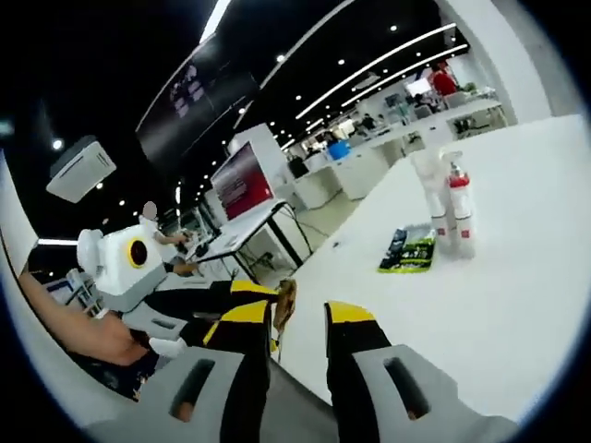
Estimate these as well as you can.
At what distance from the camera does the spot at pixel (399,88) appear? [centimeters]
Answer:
Roughly 390.8 cm.
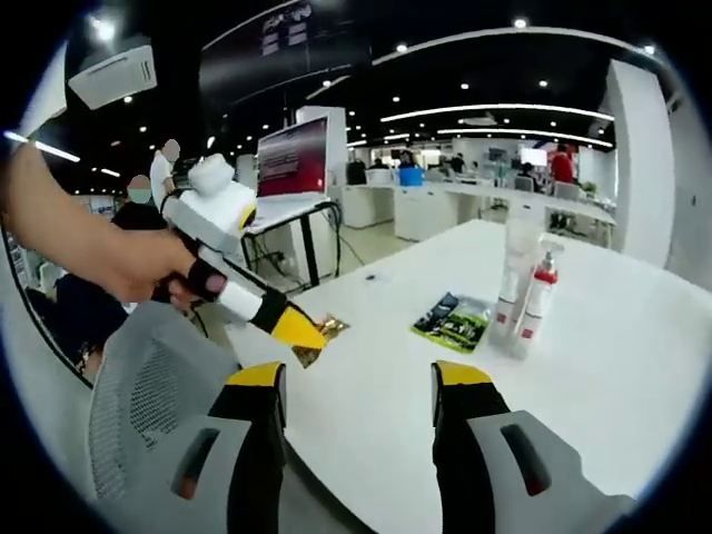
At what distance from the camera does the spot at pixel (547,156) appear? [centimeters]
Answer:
Roughly 332.2 cm.
